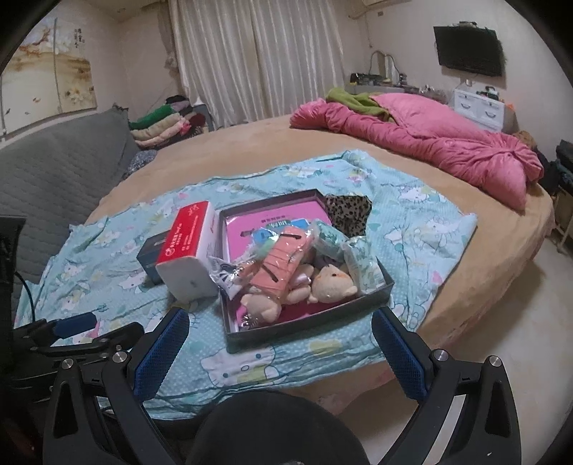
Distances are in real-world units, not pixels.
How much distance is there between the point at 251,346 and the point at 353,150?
73.1 centimetres

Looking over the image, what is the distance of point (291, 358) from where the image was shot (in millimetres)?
240

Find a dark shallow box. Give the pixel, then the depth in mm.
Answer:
(307, 318), 249 mm

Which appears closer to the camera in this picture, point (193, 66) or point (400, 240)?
point (400, 240)

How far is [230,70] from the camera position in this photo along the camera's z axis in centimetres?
207.6

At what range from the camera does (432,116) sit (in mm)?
676

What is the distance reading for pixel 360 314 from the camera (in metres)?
0.269

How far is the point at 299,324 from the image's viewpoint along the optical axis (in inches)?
9.95

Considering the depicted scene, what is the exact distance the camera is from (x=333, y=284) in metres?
0.263

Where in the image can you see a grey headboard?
[54,172]

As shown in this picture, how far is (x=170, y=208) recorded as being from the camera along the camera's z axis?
0.613 meters

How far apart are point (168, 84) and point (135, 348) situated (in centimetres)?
309.8

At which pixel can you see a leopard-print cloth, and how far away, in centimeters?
[349, 213], 31.9 centimeters

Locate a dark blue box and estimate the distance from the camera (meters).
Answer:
(150, 256), 0.353 meters

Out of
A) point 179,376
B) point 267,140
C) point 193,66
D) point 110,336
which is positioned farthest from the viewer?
point 193,66

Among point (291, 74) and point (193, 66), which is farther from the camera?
point (291, 74)

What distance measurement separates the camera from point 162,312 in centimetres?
32.0

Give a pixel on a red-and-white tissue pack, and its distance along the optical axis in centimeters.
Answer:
(190, 250), 29.2 centimeters

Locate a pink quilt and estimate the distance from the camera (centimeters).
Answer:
(430, 143), 57.1 centimeters

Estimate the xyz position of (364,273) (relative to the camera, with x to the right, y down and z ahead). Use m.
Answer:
(0.101, 0.035, 0.259)

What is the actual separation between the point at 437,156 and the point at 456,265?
1.565ft

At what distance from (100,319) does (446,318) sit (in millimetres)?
620

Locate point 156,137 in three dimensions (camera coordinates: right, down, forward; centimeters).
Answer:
(-112.7, -95.8, 157.4)
